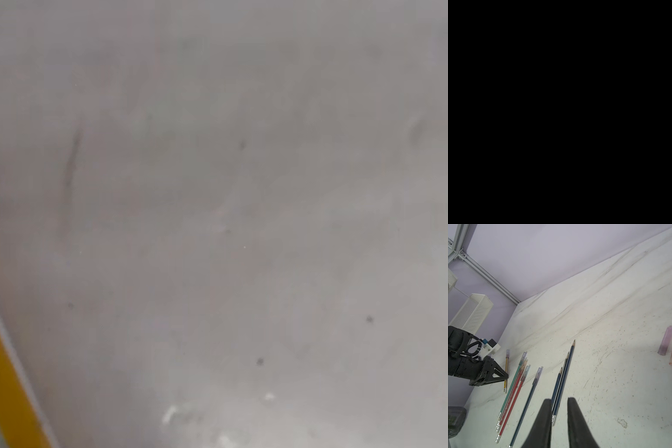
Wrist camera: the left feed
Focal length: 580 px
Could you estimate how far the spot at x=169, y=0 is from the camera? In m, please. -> 0.062 metres
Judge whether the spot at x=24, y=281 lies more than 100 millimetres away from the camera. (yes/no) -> no
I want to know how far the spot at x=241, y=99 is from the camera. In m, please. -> 0.066 metres
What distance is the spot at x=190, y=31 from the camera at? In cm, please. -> 6.3 centimetres
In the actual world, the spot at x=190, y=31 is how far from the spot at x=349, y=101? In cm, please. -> 1.9 centimetres
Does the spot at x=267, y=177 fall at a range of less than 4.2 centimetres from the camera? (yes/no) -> no
